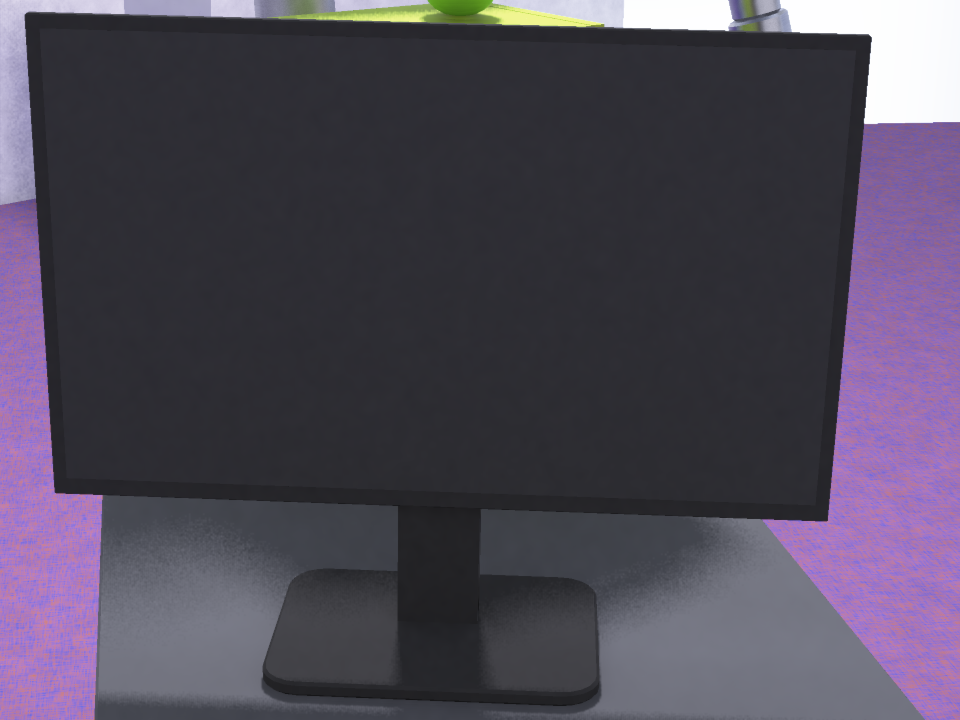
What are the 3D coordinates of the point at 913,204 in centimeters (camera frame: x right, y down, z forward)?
(132.9, -47.7, 541.2)

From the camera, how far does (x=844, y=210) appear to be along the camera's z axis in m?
1.096

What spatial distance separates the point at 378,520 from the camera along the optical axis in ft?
4.574

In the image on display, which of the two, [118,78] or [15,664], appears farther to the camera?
[15,664]

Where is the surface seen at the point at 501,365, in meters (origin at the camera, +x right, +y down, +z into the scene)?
(0.014, 0.004, 1.138)

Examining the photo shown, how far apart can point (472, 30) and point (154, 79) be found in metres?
0.199

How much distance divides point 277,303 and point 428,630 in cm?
24.9

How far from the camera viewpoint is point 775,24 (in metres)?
1.892

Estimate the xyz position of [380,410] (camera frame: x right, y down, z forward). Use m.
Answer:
(-0.065, 0.033, 1.152)

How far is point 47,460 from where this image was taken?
3.342 metres

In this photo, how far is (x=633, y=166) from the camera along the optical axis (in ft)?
3.583

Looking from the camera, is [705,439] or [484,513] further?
[484,513]

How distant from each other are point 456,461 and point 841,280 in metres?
0.274

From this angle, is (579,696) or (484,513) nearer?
(579,696)

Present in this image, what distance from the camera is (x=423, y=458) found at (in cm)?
116.2

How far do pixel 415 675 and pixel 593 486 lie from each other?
0.554 ft

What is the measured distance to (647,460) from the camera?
3.790ft

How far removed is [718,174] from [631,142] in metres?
0.058

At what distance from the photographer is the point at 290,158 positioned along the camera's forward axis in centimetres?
110.0

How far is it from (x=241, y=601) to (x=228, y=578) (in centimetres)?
3.9

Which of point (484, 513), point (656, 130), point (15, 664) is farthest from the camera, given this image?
point (15, 664)

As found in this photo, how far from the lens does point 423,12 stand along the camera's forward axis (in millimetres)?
1627

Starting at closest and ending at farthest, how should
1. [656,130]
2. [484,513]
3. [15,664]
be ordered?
1. [656,130]
2. [484,513]
3. [15,664]
